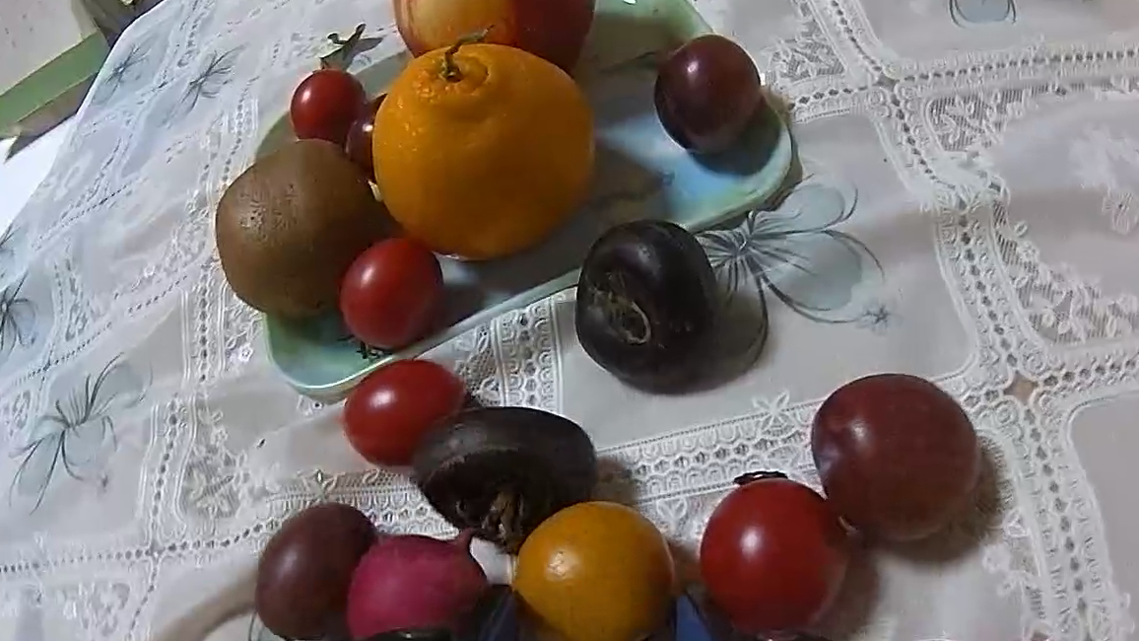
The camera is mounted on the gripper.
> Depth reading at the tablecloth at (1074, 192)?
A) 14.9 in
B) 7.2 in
B
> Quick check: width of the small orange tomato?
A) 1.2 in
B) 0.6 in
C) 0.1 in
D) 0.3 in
A
